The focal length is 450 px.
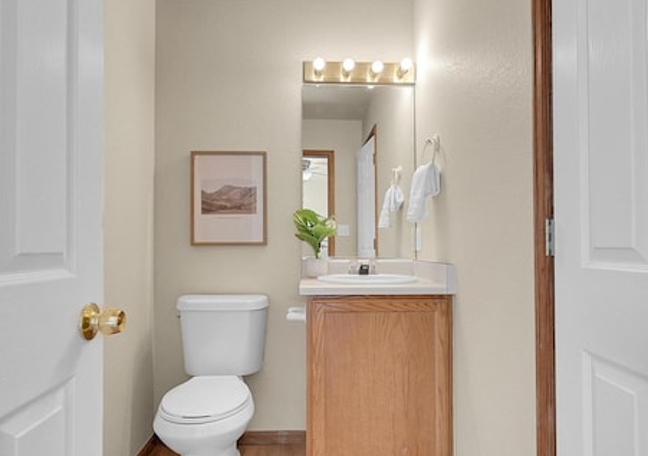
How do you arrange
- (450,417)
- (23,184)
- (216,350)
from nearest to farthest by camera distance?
(23,184) → (450,417) → (216,350)

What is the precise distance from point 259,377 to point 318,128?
1461 mm

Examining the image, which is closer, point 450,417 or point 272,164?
point 450,417

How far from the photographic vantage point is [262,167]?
257 centimetres

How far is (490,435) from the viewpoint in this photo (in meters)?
1.49

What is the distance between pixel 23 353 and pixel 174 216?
80.1 inches

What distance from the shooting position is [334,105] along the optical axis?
2631 millimetres

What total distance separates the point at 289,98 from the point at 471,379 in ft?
5.83

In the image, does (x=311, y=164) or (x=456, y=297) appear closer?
(x=456, y=297)

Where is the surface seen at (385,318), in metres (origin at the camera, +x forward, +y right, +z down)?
(1.90, 0.26, 0.39)

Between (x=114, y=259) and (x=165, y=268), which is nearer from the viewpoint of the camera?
(x=114, y=259)

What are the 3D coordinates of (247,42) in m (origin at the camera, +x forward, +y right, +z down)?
(2.62, -0.43, -1.04)

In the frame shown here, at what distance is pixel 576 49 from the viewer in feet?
3.44

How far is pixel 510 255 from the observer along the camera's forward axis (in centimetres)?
138

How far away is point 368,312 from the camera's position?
6.22ft

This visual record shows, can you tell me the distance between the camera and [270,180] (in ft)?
8.50

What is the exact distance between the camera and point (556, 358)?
111 centimetres

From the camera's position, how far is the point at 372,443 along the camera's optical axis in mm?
1848

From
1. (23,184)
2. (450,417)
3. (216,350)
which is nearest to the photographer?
(23,184)

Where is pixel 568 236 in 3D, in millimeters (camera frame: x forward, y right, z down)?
(1067, 574, 23)

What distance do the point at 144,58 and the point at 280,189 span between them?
0.98 m

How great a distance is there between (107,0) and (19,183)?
5.61 ft

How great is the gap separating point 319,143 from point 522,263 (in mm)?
1562
